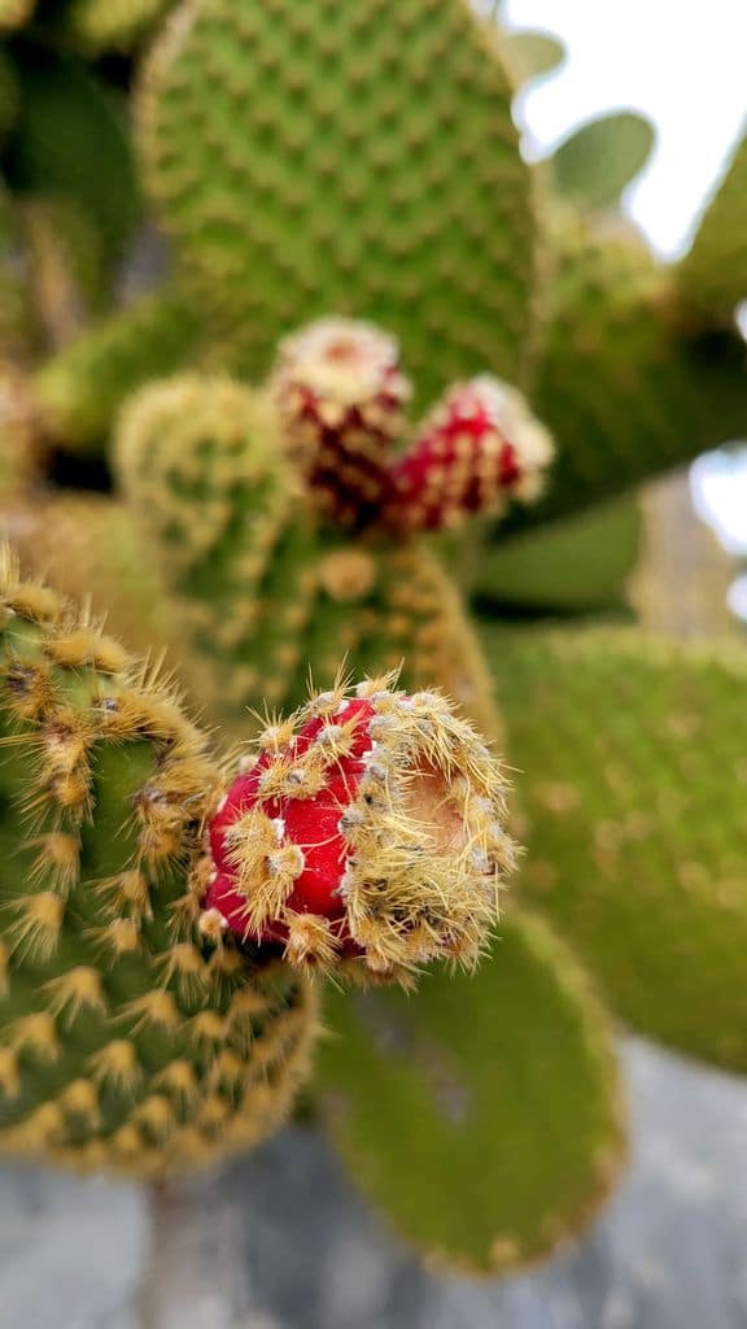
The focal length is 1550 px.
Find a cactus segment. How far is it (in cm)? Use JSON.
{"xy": [276, 565], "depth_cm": 36.6}
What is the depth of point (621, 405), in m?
0.467
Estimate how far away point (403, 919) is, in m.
0.218
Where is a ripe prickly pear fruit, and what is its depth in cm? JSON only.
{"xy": [363, 835], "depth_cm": 21.5}
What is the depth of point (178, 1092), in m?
0.268
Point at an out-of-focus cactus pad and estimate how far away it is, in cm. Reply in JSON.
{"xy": [479, 1103], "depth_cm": 37.7}
